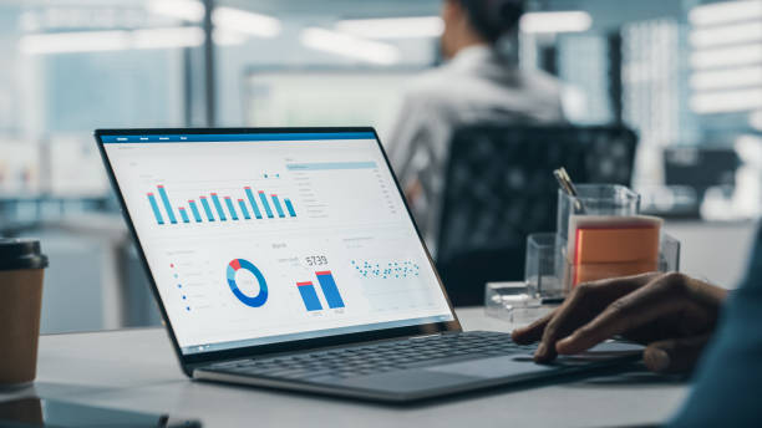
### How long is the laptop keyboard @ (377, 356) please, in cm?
24.2 cm

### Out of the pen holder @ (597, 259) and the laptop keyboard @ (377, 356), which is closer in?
the laptop keyboard

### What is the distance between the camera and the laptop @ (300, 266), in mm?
1156 mm

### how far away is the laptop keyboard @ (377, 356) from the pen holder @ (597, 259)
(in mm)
300 mm

